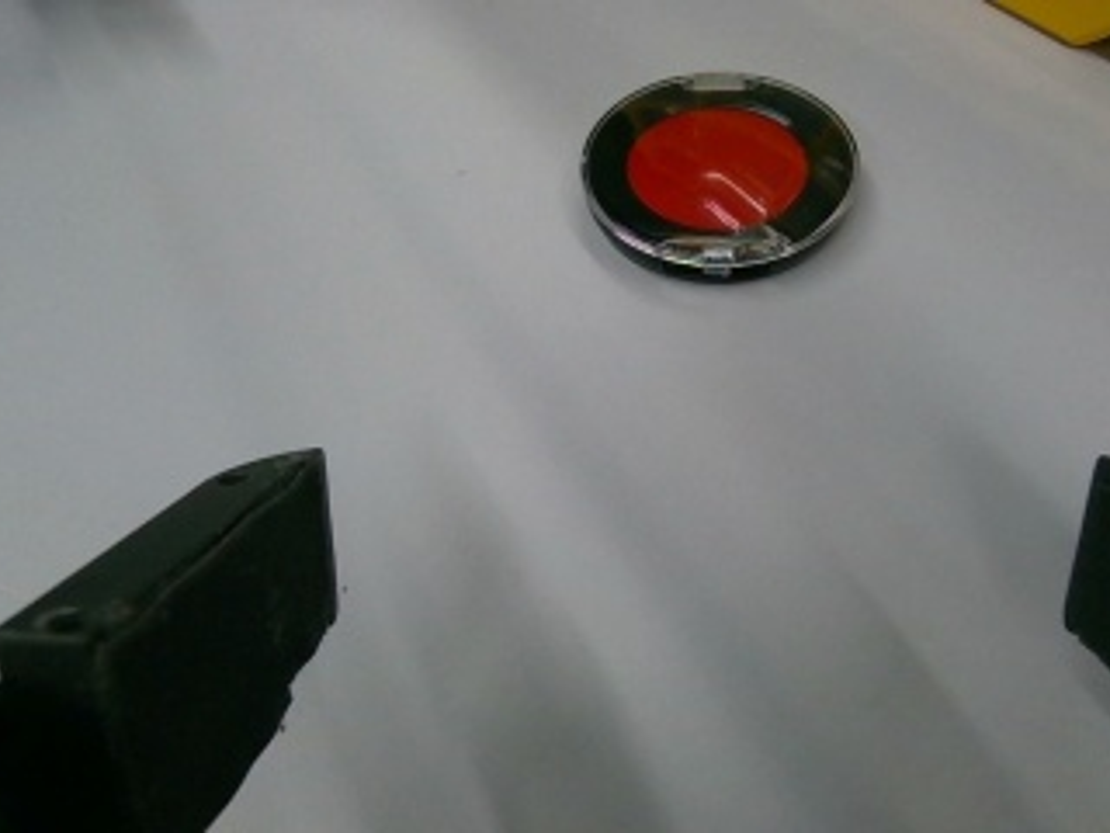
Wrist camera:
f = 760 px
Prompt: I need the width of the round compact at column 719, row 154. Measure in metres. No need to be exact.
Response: 0.06 m

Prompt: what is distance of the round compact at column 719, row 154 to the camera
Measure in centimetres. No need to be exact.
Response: 17 cm

